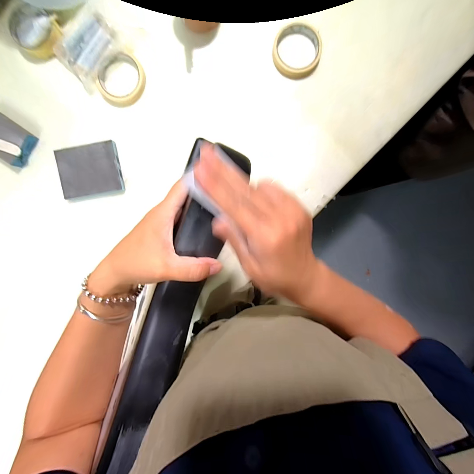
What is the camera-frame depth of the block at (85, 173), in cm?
44.3
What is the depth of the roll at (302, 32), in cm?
43.0
